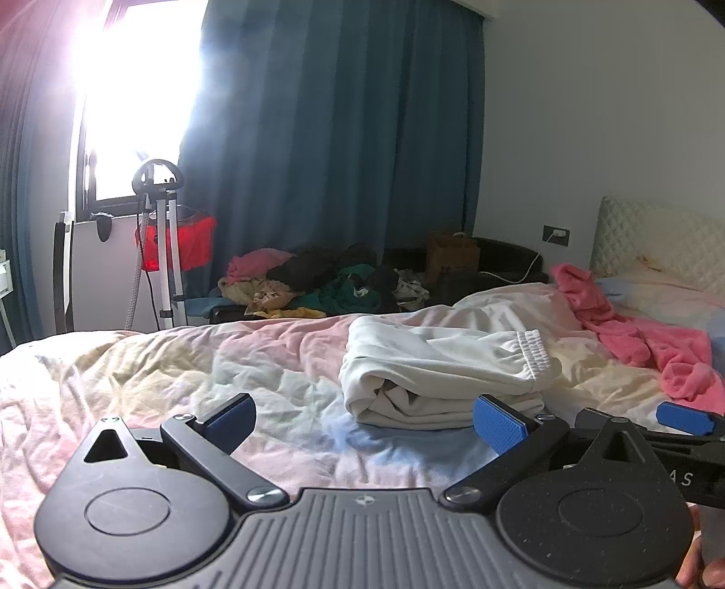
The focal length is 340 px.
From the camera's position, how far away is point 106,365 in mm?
469

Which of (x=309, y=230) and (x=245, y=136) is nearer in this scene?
(x=245, y=136)

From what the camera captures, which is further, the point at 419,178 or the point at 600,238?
the point at 419,178

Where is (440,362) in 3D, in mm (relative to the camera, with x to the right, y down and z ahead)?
(107, 70, 483)

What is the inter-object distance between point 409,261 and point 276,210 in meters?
0.804

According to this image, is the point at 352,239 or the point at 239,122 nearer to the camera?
the point at 239,122

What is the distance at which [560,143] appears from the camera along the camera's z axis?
143.4 centimetres

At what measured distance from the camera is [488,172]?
1.973m

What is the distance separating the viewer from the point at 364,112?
63.76 inches

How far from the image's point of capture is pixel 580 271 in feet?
3.007

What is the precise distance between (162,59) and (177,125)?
1.516 ft

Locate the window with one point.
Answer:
(132, 104)

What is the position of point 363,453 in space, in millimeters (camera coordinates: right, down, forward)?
(-4, 176, 405)

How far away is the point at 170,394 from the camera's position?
0.458 metres

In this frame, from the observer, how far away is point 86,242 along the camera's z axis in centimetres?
123.8

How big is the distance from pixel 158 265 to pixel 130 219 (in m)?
0.538

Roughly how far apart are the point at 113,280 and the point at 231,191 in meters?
0.764

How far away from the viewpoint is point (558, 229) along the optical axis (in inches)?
61.71
